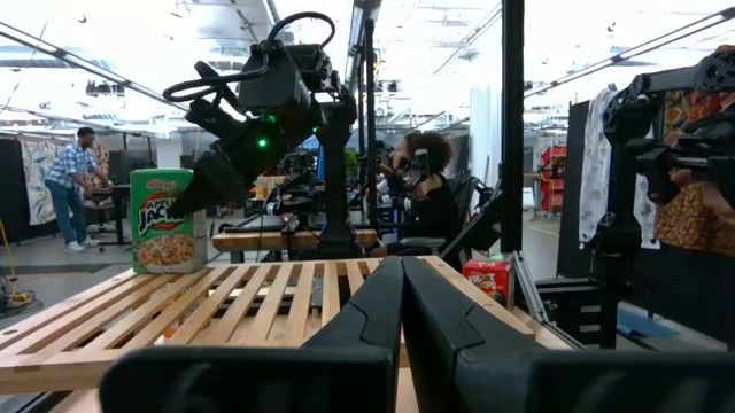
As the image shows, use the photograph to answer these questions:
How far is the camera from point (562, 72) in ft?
14.87

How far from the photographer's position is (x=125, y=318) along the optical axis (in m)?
0.31

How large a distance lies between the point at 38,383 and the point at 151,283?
14.6 cm

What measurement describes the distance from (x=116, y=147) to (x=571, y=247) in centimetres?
577.2

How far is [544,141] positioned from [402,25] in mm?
2380

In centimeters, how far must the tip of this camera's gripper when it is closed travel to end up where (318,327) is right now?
20.6

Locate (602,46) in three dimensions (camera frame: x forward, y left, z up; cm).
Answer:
(429.6, -271.0, 190.7)

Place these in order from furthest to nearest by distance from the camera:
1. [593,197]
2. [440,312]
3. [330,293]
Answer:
[593,197]
[330,293]
[440,312]

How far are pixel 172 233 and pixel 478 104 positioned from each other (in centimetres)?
460.9

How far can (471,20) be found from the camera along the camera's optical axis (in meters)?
4.35

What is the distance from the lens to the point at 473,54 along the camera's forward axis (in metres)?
4.85

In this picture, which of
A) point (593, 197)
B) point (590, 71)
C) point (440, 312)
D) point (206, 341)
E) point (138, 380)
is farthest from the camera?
point (590, 71)

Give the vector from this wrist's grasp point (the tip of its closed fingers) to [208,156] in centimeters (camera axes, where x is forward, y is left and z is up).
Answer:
(26.4, 17.3, 7.3)

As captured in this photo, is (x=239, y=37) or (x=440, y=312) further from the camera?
(x=239, y=37)

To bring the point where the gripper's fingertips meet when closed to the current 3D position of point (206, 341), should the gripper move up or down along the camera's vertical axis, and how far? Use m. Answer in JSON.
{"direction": "down", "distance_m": 0.076}

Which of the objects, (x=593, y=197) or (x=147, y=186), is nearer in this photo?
(x=147, y=186)

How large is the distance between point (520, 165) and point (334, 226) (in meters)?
0.40

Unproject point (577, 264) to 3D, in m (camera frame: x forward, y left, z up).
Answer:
(3.179, -1.779, -0.470)

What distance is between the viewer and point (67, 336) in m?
0.28

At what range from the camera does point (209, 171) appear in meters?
0.37

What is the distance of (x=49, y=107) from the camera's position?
15.924 ft

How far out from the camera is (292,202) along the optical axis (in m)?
1.92

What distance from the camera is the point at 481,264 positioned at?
0.63 meters

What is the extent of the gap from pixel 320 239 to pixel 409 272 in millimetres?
656

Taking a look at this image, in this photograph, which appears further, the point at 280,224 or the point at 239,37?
the point at 239,37

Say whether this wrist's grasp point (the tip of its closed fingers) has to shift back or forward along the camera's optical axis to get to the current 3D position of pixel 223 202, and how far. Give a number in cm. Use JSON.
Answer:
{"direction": "forward", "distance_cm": 27.9}

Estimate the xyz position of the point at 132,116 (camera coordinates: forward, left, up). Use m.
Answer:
(5.007, 3.222, 1.268)
